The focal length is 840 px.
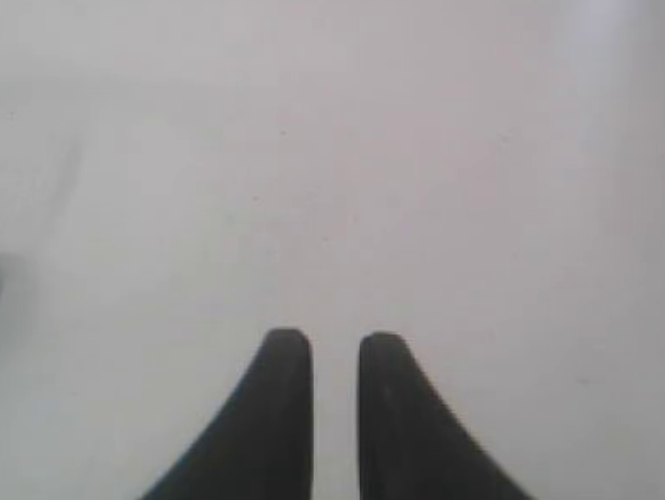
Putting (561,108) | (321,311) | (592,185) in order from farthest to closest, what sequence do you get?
(561,108), (592,185), (321,311)

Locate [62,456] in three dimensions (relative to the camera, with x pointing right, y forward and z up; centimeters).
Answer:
(-9.2, 29.6, -7.0)

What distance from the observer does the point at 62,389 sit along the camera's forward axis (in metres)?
0.317

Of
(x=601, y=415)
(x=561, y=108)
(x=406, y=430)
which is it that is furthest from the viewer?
(x=561, y=108)

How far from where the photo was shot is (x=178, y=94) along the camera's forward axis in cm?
47.0

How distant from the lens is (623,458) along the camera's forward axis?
287 millimetres

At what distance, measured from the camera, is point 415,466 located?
8.4 cm

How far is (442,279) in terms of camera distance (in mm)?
352

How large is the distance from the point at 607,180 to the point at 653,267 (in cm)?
6.0

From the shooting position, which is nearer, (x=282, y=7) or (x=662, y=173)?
(x=662, y=173)

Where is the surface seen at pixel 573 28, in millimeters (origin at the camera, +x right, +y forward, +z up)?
(149, 510, 137)

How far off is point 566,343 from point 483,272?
0.047 metres

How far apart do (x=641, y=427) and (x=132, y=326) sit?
192 mm

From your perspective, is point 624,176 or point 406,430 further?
point 624,176

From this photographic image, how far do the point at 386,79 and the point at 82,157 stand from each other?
173 millimetres

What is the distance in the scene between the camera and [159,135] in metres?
0.440

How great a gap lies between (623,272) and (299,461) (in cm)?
28.0

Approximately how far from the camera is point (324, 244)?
0.370 metres

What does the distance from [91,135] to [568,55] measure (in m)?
0.275

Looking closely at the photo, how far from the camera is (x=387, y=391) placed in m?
0.100

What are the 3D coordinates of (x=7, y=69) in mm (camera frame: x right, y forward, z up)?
(-195, 498, 108)

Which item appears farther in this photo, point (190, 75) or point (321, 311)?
point (190, 75)

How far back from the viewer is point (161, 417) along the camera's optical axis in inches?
12.05
